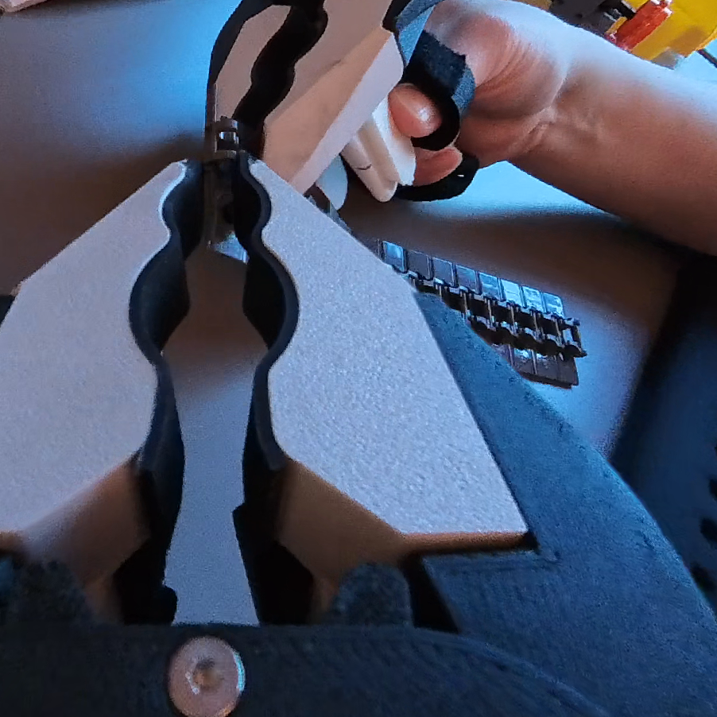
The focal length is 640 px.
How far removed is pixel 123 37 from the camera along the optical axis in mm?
230

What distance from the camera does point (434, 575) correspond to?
6.9cm

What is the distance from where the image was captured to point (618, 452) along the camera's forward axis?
0.911ft

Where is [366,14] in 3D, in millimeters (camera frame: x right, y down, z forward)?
(2, -98, 169)

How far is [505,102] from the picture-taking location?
0.255m

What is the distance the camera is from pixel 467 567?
0.070 meters

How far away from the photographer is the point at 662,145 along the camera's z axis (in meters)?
0.319

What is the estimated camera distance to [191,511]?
0.546 feet

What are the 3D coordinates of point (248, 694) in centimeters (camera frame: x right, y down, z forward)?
(-1.0, 2.5, 5.5)

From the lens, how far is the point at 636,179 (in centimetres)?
32.9

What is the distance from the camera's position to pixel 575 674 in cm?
6.5

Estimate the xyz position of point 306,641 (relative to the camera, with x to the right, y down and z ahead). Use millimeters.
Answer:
(-5, 22, 58)
